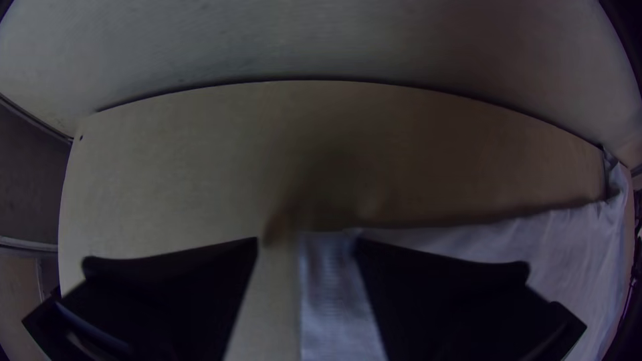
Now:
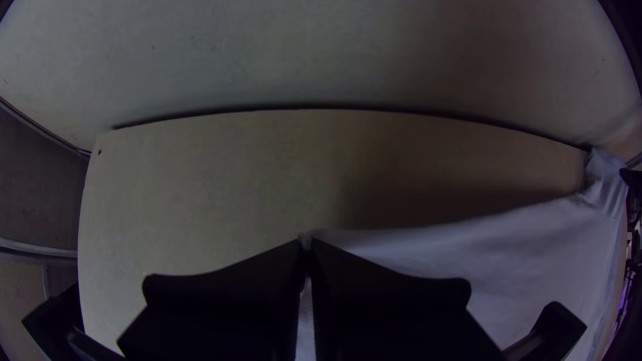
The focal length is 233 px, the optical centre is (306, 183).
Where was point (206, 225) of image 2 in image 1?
[190, 224]
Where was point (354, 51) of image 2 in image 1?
[378, 14]
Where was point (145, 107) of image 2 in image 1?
[130, 84]
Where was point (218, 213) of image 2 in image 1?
[204, 209]
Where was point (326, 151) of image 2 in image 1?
[342, 133]
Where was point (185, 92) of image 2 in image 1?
[173, 65]
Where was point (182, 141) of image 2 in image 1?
[167, 121]
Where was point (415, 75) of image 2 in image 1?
[446, 50]
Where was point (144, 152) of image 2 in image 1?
[124, 135]
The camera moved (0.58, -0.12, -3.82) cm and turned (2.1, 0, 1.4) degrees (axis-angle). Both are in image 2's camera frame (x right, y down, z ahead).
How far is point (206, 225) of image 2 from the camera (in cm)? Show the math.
Same point in image 1: (190, 224)
Lens distortion: too large to triangulate
Depth by eye ≈ 16.9 cm
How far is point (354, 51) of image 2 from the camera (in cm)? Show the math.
Same point in image 1: (378, 14)
Lens distortion: too large to triangulate
Depth by eye ≈ 14.7 cm
